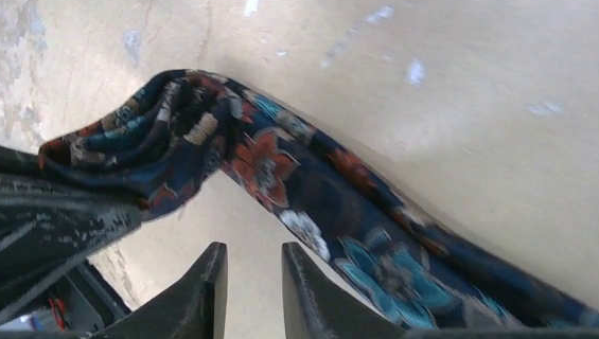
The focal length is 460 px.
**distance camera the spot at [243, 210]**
About 21 cm

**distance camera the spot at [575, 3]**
About 12 cm

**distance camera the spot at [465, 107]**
About 14 cm

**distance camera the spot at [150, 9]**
About 22 cm

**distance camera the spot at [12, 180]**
About 13 cm

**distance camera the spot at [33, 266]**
About 14 cm

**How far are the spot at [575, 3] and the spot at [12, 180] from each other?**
About 16 cm

